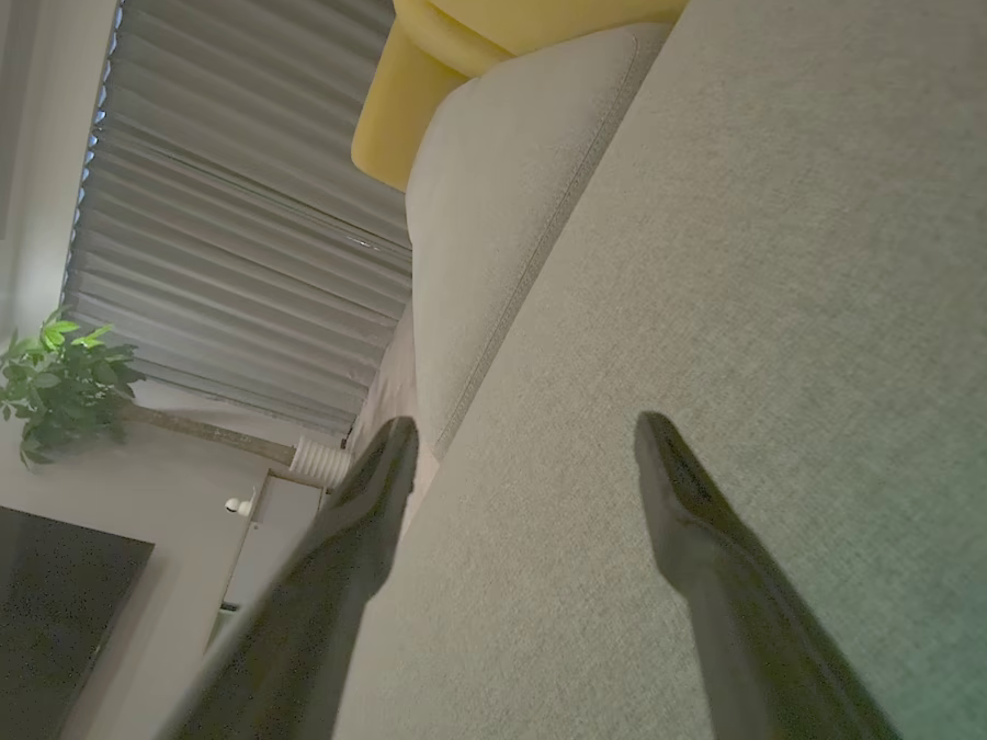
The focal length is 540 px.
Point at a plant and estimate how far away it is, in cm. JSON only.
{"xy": [66, 376], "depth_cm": 282.1}
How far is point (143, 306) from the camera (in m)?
3.539
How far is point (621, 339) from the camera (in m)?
0.241
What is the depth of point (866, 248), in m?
0.148
